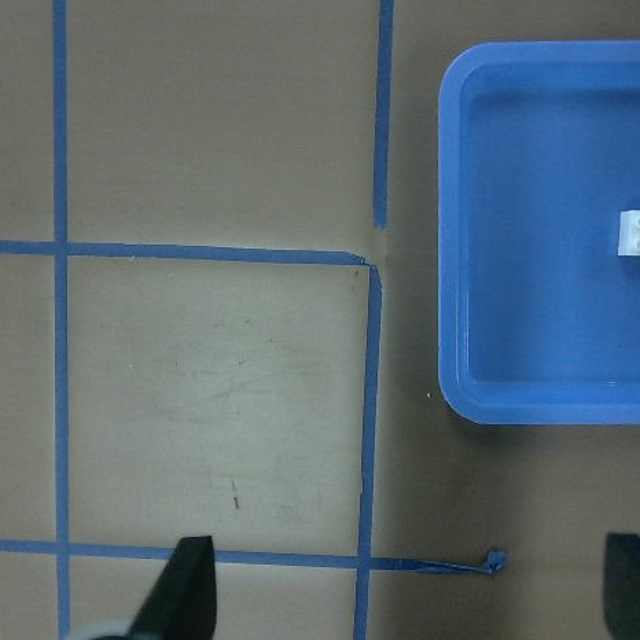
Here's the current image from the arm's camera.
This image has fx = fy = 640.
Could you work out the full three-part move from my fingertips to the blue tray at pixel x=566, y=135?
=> The fingertips need to go 13.3 centimeters right, 15.2 centimeters up and 32.6 centimeters forward.
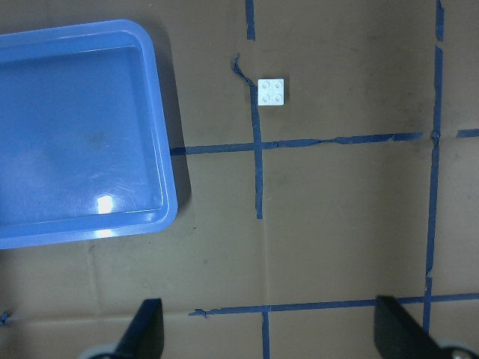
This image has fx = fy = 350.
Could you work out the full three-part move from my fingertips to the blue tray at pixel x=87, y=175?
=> The fingertips need to go 22.2 centimeters left, 2.8 centimeters up and 31.7 centimeters forward.
